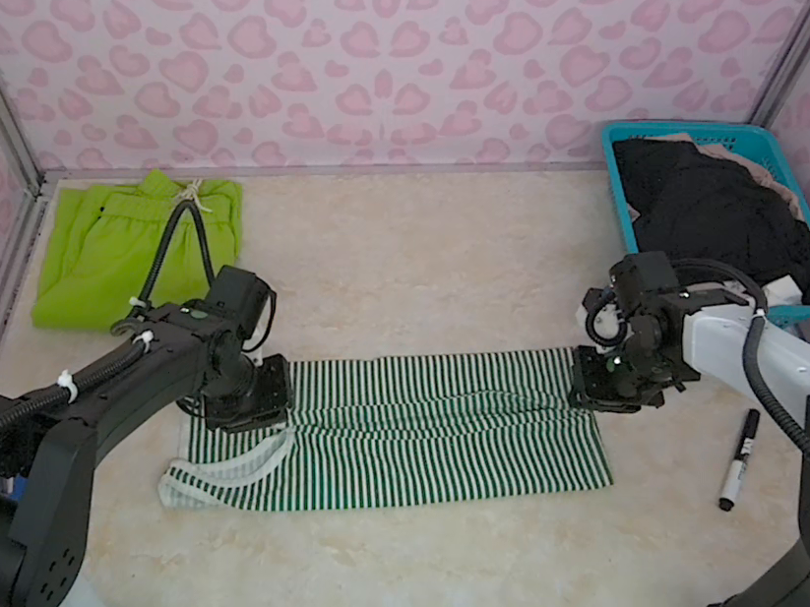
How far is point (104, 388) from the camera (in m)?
0.542
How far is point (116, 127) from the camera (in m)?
1.202
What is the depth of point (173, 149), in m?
1.236
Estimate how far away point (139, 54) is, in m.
1.095
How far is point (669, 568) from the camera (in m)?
0.834
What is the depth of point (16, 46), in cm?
108.0
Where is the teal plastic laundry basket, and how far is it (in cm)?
(759, 148), 113.2 cm
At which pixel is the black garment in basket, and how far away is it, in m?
(778, 248), 0.993 m
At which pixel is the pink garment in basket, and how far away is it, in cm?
(716, 149), 114.6 cm
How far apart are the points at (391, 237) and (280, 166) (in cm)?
24.7
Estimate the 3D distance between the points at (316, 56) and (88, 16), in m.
0.329
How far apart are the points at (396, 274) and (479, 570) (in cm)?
42.2
